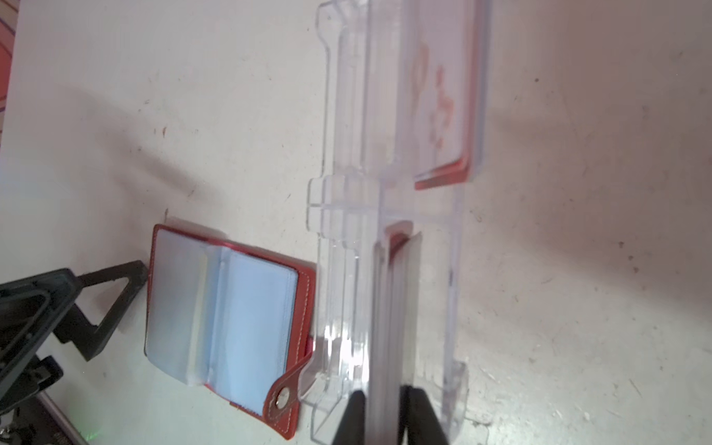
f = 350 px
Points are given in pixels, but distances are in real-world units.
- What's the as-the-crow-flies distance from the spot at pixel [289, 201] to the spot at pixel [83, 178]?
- 255 millimetres.
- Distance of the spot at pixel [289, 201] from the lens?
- 234 millimetres.
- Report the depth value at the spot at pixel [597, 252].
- 148 millimetres.
